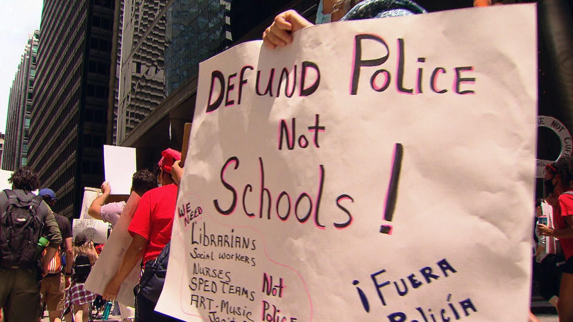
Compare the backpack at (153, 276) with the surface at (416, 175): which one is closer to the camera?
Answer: the surface at (416, 175)
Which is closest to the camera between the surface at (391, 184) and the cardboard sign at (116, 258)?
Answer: the surface at (391, 184)
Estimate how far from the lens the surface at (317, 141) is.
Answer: 341 cm
